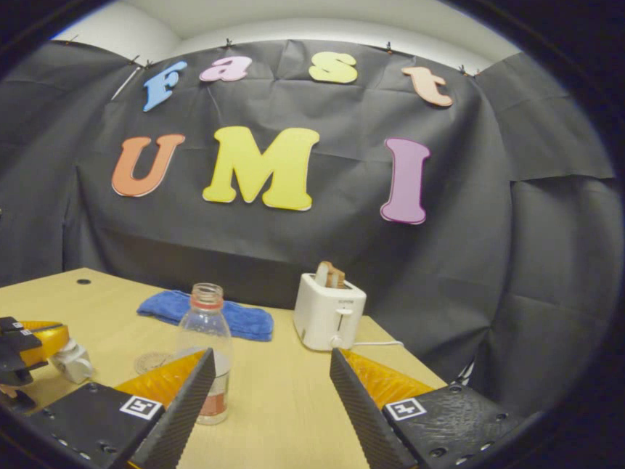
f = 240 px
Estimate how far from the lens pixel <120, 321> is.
Around 38.1 cm.
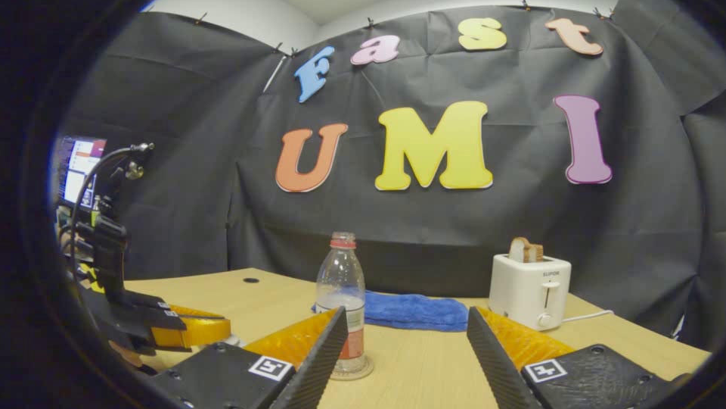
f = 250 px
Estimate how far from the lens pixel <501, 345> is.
Around 8.1 cm.
